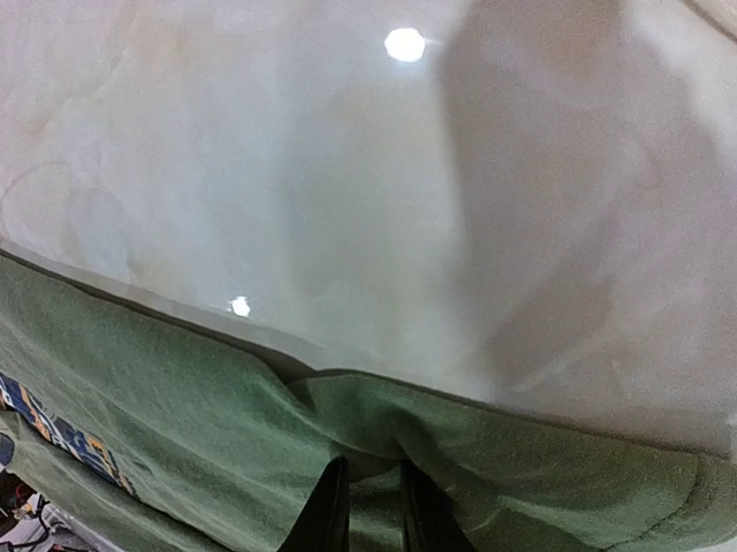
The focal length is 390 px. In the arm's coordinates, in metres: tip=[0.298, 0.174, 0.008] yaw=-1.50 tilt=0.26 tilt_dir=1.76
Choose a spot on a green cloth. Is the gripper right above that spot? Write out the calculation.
Green cloth: at (223, 447)
Where the gripper would land: (375, 475)
Offset right in the picture ~ -0.047 m
Offset up in the picture ~ -0.004 m
Picture right, in the arm's axes = (cos(yaw), sin(yaw)) = (cos(-1.50), sin(-1.50)) = (0.071, -0.997)
Picture up, in the arm's axes = (-sin(yaw), cos(yaw)) = (0.997, 0.071)
Move = offset right * picture right + offset up * picture up = -0.047 * (0.071, -0.997) + (-0.004) * (0.997, 0.071) = (-0.007, 0.047) m
New position = tip + move = (0.298, 0.174) + (-0.007, 0.047) = (0.291, 0.221) m
Distance to move = sqrt((-0.007)**2 + 0.047**2) = 0.048 m
Lined up (within 0.02 m)? 0.048 >= 0.02, so no
